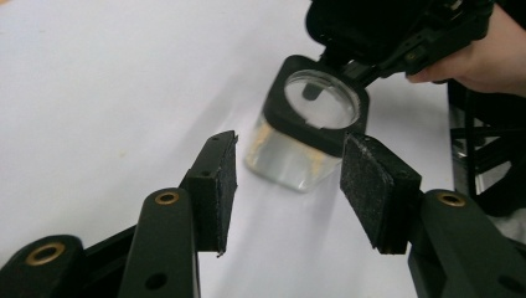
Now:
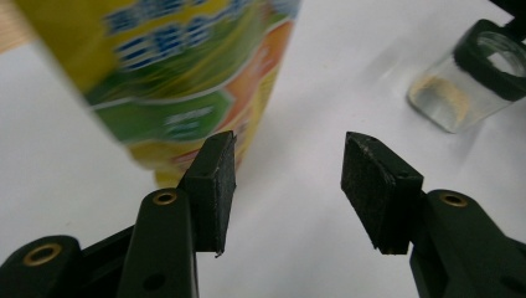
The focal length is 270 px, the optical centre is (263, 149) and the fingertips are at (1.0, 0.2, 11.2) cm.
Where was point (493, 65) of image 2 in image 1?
[307, 121]
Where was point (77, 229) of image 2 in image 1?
out of view
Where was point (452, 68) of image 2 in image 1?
[271, 130]
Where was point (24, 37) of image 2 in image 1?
out of view
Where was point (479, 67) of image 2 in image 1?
[293, 128]
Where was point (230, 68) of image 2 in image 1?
out of view
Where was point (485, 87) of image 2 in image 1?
[312, 147]
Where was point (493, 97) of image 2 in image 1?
[325, 155]
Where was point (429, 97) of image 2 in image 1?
[271, 156]
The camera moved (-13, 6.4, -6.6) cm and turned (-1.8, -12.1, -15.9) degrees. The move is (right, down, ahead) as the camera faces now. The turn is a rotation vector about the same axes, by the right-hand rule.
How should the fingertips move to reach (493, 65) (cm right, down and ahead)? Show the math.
Same point in image 1: (307, 121)
Lens distortion: small
Without the rotation = (307, 121) rotated by (1.8, 12.1, 15.9) degrees = (376, 133)
Parallax in x = 376 - 493 = -117 px
Pixels from centre = 376 - 263 = 113 px
Depth = (focal length × move right - pixels from centre × move ahead) / parallax = (270 × (-13) - 113 × (-6.6)) / (-117) = (-3510 - (-745.8)) / (-117) = -2764.2 / (-117) = 23.6 cm
Right of the camera ≈ 20.3 cm
Down from the camera ≈ -7.4 cm
From the fingertips = (right, down, depth) - fingertips = (20.3, -7.4, 23.6) - (1.0, 0.2, 11.2) = (19.3, -7.6, 12.4) cm
Between the fingers? no
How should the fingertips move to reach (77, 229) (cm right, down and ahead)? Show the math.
Same point in image 1: out of view, so can't triangulate
Depth by eye ≈ 18.2 cm
Right of the camera = (x - centre x) × depth / focal length = (77 - 263) × 18.2 / 270 = -12.5 cm
Down from the camera = (y - centre y) × depth / focal length = (229 - 149) × 18.2 / 270 = 5.4 cm
From the fingertips = (right, down, depth) - fingertips = (-12.5, 5.4, 18.2) - (1.0, 0.2, 11.2) = (-13.5, 5.2, 7.0) cm
Between the fingers? no
